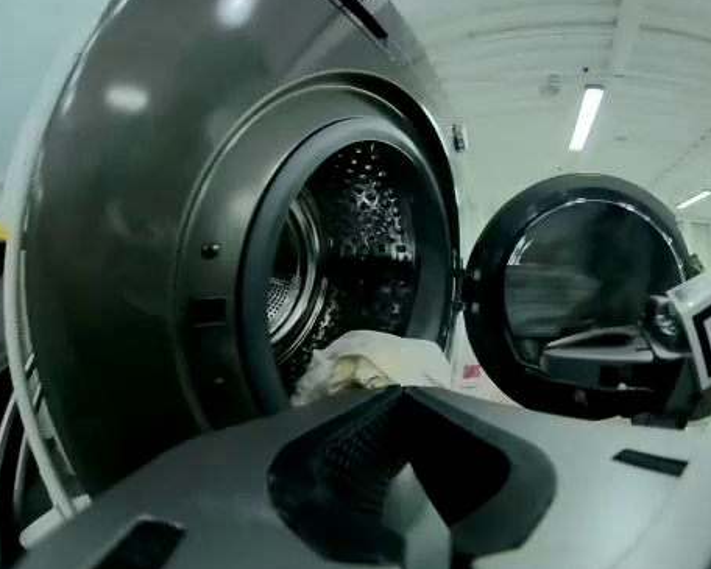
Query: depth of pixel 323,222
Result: 74.3 centimeters.
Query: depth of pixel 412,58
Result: 22.4 centimeters.
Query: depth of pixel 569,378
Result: 15.0 centimeters.
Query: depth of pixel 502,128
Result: 251.6 centimeters.
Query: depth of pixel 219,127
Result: 9.8 centimeters.
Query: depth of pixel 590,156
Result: 237.6 centimeters.
